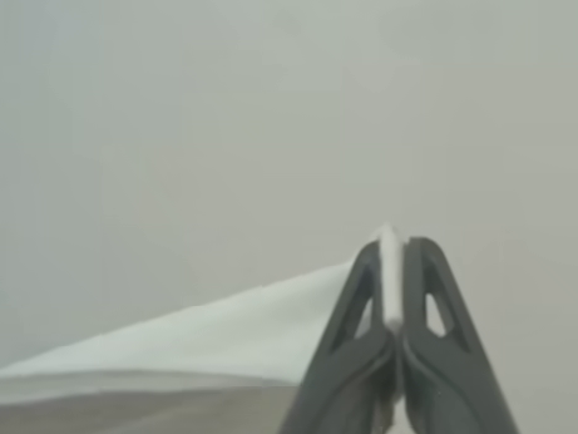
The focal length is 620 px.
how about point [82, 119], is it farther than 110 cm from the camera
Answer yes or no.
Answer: no
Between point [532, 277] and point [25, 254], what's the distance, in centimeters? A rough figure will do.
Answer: 48 cm
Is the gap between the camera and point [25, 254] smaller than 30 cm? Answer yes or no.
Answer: no
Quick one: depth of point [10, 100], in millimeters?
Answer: 643 mm
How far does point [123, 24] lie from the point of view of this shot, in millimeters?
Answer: 611 mm
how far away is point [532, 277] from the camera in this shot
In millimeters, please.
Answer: 539 mm
